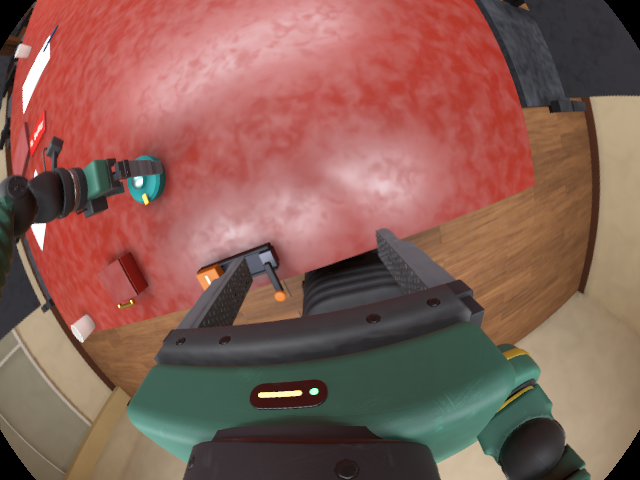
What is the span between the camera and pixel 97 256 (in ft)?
1.374

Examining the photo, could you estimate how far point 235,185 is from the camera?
0.385 meters

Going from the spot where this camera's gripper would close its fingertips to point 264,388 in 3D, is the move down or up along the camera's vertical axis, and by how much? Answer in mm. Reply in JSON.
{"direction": "down", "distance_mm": 22}

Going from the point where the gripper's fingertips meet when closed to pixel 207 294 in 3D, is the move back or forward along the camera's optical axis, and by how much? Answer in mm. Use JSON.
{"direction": "back", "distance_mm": 59}

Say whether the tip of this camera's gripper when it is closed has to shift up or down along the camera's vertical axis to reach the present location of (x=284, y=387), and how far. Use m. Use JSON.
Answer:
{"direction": "down", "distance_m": 0.021}

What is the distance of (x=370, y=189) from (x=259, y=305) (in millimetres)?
1197

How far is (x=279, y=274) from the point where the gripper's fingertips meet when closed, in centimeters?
27.5

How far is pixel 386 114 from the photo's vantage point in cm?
35.1

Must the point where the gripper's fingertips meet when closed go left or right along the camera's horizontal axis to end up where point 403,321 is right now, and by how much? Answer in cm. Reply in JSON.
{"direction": "right", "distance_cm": 3.2}

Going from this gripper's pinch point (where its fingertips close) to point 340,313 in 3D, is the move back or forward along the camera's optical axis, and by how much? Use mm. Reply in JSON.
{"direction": "back", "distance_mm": 113}

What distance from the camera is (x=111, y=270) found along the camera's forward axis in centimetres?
37.6

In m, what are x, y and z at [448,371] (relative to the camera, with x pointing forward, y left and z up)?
(0.039, -0.029, -0.030)

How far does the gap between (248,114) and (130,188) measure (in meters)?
0.295

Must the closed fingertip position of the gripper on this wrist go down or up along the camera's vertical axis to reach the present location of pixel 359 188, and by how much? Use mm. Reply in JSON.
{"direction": "up", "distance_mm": 107}

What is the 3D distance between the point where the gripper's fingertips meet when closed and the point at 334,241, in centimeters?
24.3

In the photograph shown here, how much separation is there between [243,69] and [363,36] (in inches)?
9.29

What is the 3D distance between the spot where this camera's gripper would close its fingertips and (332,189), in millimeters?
235

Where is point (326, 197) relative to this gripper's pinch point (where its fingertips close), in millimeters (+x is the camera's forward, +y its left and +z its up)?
(213, -18, 90)

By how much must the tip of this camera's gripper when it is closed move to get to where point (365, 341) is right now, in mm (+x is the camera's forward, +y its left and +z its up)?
(-128, -19, -14)

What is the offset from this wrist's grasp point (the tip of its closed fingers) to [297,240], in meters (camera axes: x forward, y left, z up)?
(0.237, 0.036, 0.013)
